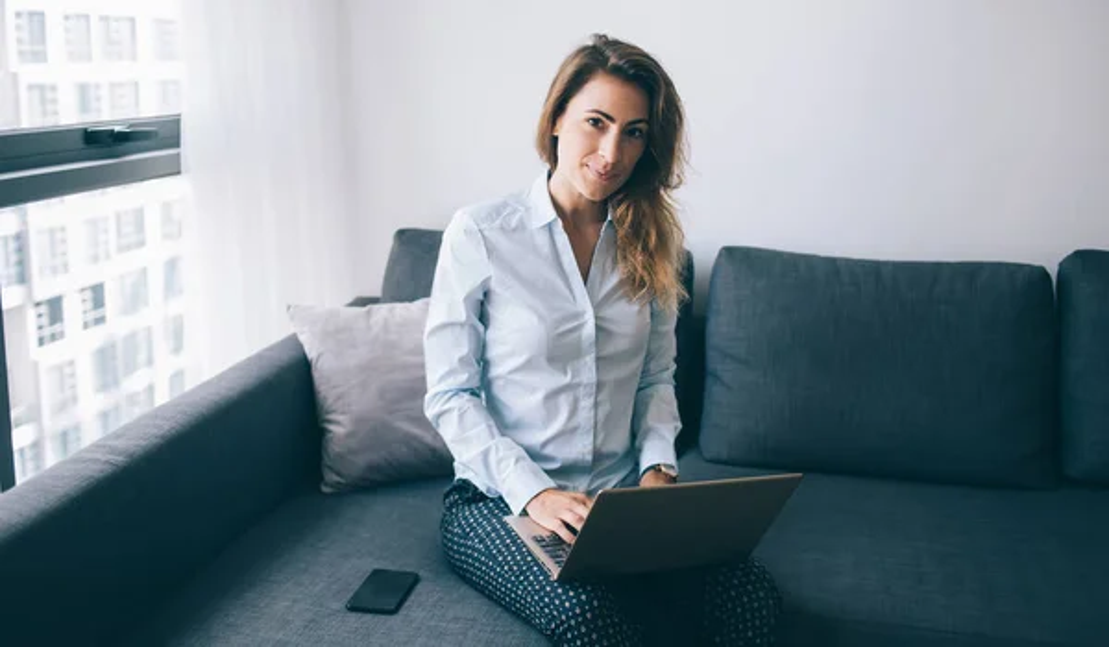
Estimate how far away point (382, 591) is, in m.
1.775
